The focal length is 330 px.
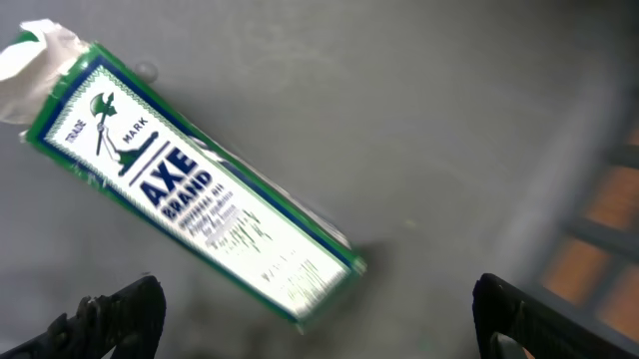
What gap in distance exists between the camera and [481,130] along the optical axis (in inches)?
5.30

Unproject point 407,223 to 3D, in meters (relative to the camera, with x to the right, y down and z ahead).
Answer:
(0.037, 0.018, 0.137)

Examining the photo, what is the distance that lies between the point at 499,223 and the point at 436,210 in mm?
32

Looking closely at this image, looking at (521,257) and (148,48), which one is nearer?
(148,48)

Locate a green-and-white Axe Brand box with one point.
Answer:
(190, 189)

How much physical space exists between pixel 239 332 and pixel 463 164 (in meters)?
0.117

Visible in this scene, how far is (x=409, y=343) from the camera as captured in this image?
149mm

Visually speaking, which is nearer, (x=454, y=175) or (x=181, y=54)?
(x=181, y=54)

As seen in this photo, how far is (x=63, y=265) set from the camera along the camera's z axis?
0.372ft

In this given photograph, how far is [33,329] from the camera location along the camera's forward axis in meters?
0.116

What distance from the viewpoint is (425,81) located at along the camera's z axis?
0.124 m

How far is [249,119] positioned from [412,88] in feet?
0.207

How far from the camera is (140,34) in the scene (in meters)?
0.103

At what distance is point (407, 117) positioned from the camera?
4.98 inches

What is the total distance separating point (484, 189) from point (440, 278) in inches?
1.74

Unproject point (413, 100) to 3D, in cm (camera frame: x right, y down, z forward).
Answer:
(3.6, -3.1, 12.5)

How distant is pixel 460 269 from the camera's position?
0.482 feet
